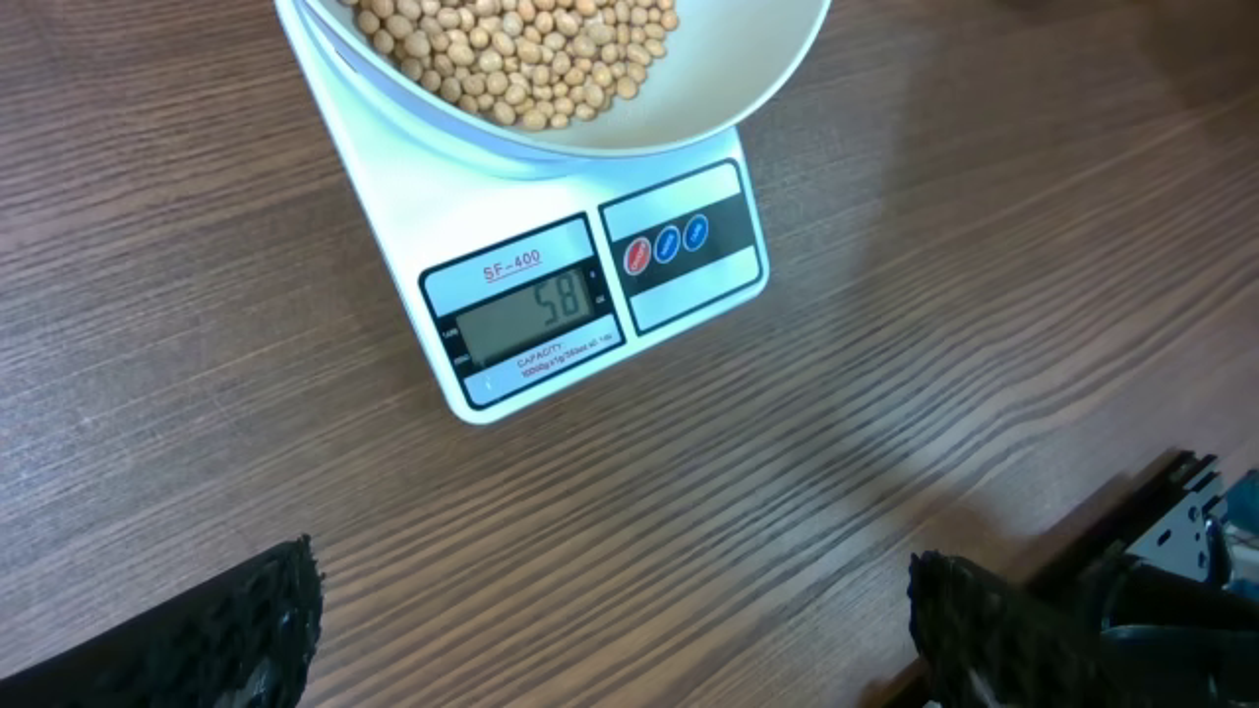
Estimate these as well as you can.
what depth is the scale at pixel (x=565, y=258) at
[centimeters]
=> 24.3
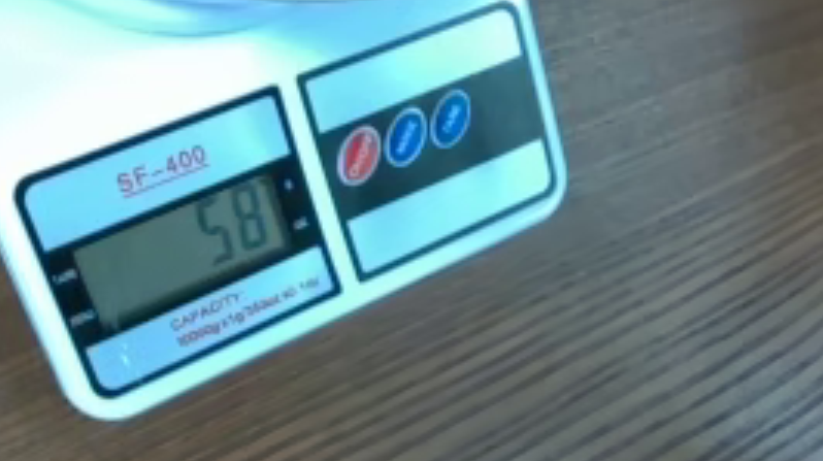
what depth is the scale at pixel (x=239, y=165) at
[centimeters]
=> 24.2
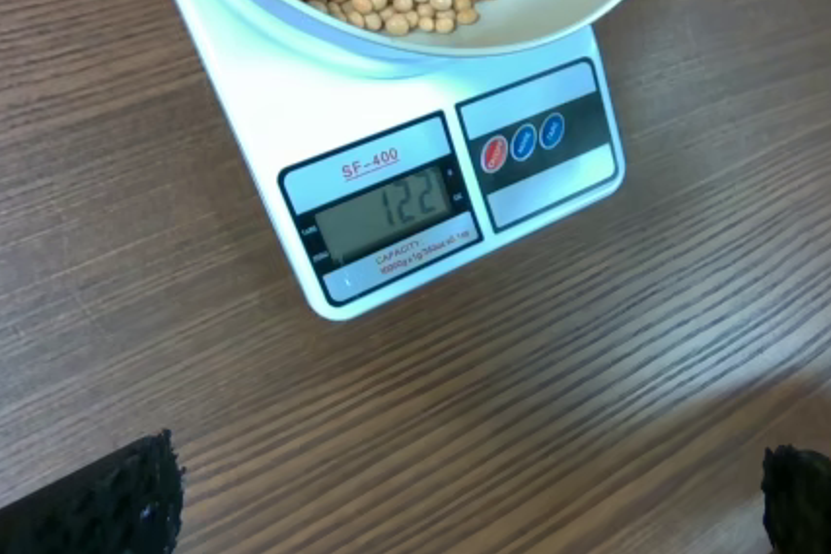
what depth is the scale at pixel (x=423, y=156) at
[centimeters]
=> 24.4
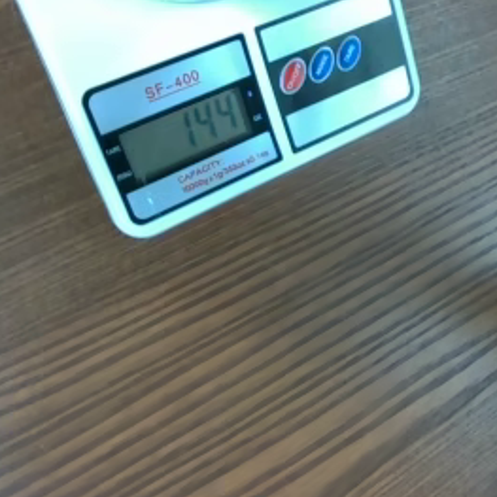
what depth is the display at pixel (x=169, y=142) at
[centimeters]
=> 23.9
